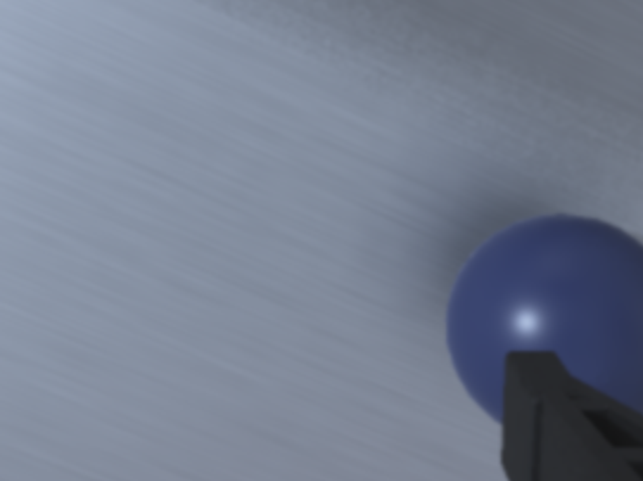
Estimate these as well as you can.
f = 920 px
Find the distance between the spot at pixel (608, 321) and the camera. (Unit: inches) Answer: 9.4 inches
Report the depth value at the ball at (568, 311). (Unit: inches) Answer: 9.4 inches
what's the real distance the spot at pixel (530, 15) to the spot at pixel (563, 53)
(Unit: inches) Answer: 0.6 inches
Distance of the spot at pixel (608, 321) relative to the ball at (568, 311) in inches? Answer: 0.4 inches
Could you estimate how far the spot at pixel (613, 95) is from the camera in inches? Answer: 11.3 inches
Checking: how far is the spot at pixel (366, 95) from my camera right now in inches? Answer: 11.1 inches
